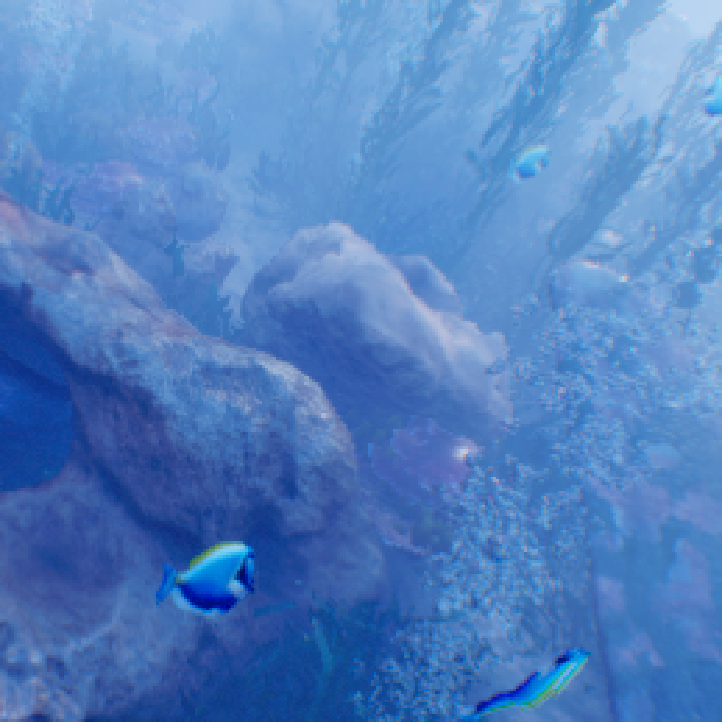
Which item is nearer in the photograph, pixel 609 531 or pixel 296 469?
pixel 296 469

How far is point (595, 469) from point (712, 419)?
187 cm

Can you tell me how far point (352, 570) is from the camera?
28.2 feet

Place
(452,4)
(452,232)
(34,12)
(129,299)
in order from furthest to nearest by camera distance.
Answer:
(34,12), (452,232), (452,4), (129,299)

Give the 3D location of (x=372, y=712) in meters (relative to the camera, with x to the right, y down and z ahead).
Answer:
(0.04, 2.90, 7.42)

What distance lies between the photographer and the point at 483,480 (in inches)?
442

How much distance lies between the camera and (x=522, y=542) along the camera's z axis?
9.92 metres

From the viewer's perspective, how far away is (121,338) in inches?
283

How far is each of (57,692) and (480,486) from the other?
232 inches

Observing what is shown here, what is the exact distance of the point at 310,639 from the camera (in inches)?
304

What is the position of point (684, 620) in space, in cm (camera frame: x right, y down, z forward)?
(293, 245, 900)

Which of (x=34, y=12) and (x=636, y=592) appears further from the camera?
(x=34, y=12)

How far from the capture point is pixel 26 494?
7.20 meters

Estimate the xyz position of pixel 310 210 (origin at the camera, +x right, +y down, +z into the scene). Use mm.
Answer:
(-969, -2565, 15366)

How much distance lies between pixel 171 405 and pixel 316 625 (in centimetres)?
224

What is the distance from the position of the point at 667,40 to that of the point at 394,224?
16903 mm

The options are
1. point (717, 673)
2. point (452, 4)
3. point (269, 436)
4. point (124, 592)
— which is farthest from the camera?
point (452, 4)

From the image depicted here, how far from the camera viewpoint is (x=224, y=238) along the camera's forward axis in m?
14.9

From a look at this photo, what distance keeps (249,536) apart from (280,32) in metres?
15.4

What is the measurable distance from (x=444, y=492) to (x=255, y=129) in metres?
12.2

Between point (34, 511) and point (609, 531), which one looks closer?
point (34, 511)

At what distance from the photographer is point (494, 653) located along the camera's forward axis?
27.6 ft

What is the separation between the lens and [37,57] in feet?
50.6
